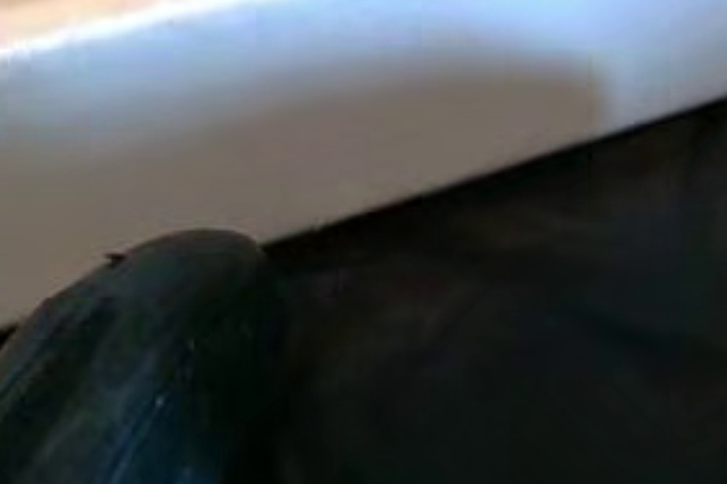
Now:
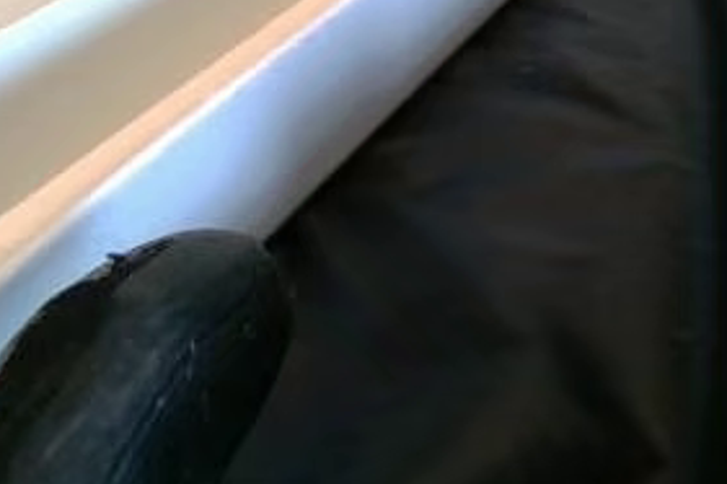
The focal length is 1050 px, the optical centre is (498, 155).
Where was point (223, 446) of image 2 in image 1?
on the gripper
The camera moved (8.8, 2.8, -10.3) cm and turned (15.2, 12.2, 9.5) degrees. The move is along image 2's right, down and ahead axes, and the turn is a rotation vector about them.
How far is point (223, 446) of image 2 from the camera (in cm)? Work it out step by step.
In image 1: it moves with the camera, so can't triangulate
Depth ≈ 8.6 cm
